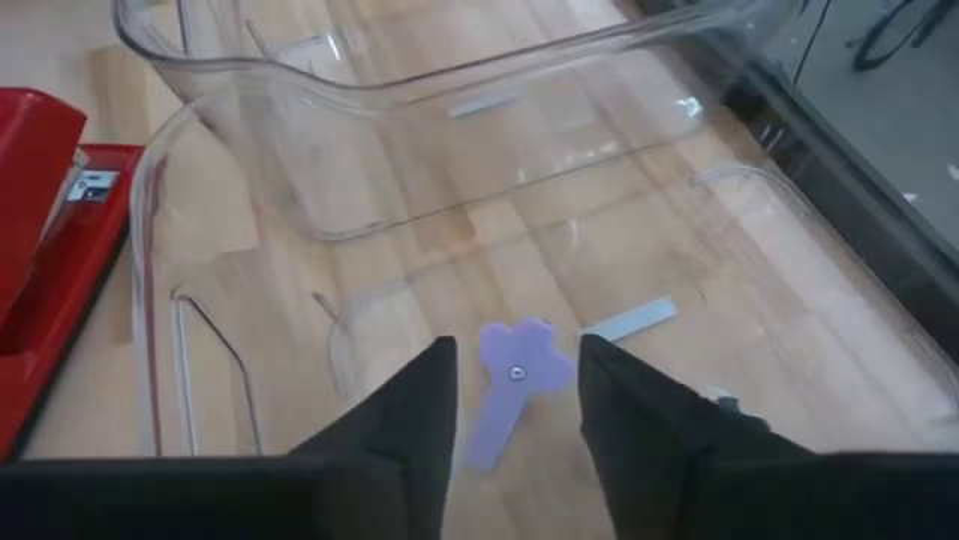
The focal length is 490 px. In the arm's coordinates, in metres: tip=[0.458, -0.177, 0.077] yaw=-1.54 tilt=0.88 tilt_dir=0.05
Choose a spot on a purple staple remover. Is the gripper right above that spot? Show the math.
Purple staple remover: at (514, 380)
Where the gripper would land: (511, 423)
Gap right in the picture ≈ 0.001 m
Gap up in the picture ≈ 0.016 m
Picture right, in the arm's axes = (cos(yaw), sin(yaw)) = (cos(-1.54), sin(-1.54)) = (0.031, -1.000)
Picture up, in the arm's axes = (-sin(yaw), cos(yaw)) = (1.000, 0.031)
Move = gap right · picture right + gap up · picture up = 0.001 · (0.031, -1.000) + 0.016 · (1.000, 0.031) = (0.016, -0.001) m
New position = tip + move = (0.458, -0.177) + (0.016, -0.001) = (0.474, -0.178) m
Length of the move = √(0.016² + (-0.001)²) = 0.016 m
Lined up (within 0.02 m)? 0.016 < 0.02, so yes
